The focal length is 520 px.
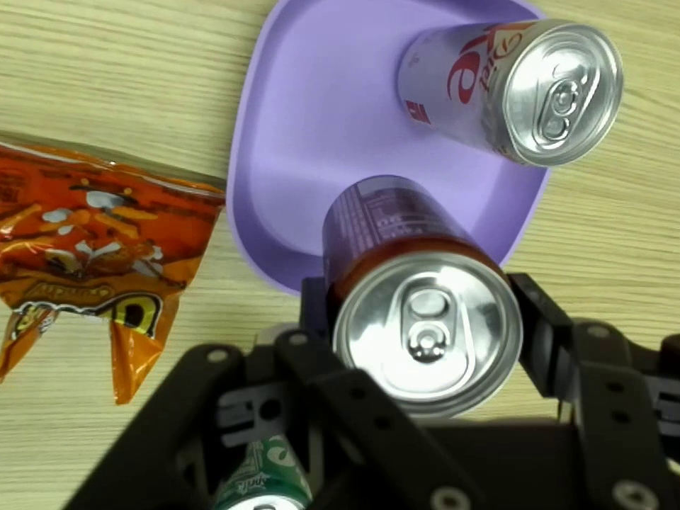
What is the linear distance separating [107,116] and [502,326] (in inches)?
8.56

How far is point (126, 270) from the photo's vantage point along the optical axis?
24.8 centimetres

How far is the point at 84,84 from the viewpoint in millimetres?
250

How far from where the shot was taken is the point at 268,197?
0.971 ft

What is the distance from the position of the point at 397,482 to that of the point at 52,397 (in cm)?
30.8

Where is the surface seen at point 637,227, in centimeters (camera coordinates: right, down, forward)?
(21.8, -2.0, 38.7)

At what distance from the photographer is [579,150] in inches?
8.42

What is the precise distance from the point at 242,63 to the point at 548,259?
0.250 metres

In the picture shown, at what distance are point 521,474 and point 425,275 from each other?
68 millimetres

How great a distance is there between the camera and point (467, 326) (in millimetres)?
149

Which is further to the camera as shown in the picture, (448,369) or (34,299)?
(34,299)

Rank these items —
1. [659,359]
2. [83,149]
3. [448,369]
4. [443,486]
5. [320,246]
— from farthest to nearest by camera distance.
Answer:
[320,246]
[83,149]
[448,369]
[659,359]
[443,486]

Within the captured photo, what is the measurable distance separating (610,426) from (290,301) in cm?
25.7

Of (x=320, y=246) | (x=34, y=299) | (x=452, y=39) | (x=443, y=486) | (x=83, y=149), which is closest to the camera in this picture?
(x=443, y=486)

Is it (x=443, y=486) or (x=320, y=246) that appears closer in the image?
(x=443, y=486)

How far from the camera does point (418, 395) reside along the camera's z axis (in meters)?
0.153

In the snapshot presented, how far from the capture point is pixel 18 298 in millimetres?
216

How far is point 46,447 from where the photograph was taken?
0.325 meters

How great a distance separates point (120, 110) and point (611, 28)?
288mm

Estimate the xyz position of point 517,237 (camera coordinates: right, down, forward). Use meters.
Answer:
(0.108, -0.011, 0.321)

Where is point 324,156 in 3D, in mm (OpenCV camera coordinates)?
(-9, -56, 295)

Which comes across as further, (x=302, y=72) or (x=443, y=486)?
(x=302, y=72)

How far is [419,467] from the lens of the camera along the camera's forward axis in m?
0.075
